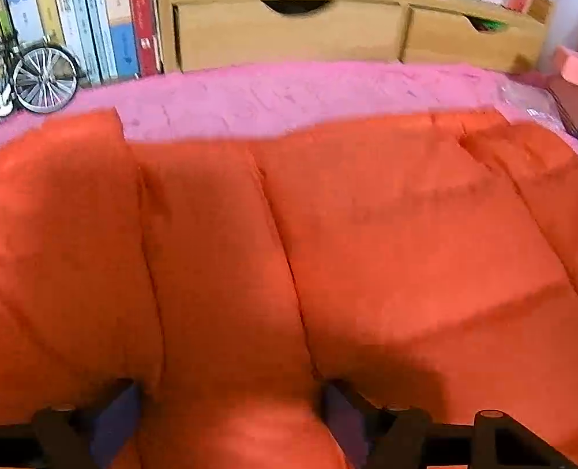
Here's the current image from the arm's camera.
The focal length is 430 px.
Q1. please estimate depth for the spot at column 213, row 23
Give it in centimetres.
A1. 34.5 centimetres

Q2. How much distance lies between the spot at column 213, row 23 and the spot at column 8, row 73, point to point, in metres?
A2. 0.189 metres

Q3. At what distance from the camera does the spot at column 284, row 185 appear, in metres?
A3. 0.179 metres

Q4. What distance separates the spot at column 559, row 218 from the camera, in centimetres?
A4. 17.1 centimetres

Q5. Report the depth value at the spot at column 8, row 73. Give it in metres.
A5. 0.309 metres

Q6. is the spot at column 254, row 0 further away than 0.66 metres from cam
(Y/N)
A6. N

